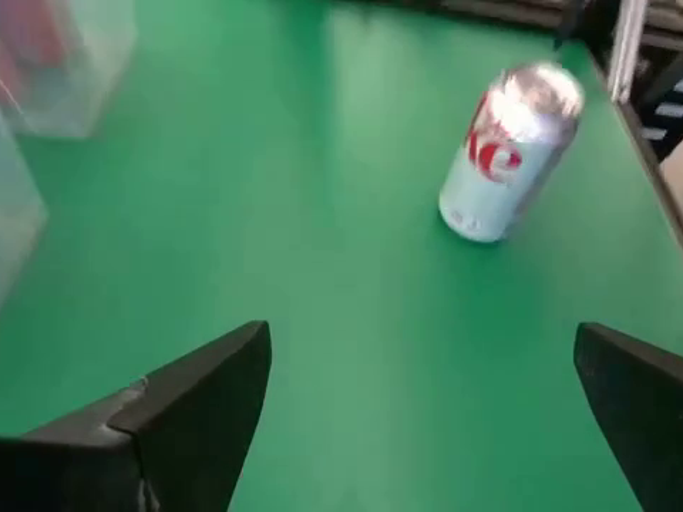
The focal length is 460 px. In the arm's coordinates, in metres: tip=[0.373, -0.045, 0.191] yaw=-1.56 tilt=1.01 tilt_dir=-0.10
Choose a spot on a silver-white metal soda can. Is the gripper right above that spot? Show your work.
Silver-white metal soda can: at (524, 125)
Where the gripper would land: (343, 497)
Offset right in the image ~ 0.090 m
Offset up in the image ~ 0.193 m
Image right, in the arm's axes = (cos(yaw), sin(yaw)) = (cos(-1.56), sin(-1.56)) = (0.011, -1.000)
Image up, in the arm's axes = (-sin(yaw), cos(yaw)) = (1.000, 0.011)
Move = offset right * image right + offset up * image up = 0.090 * (0.011, -1.000) + 0.193 * (1.000, 0.011) = (0.194, -0.088) m
Goal = tip + move = (0.373, -0.045) + (0.194, -0.088) = (0.567, -0.133) m
Distance to move = sqrt(0.194**2 + (-0.088)**2) = 0.213 m
Lined up (within 0.02 m)? 0.213 >= 0.02, so no
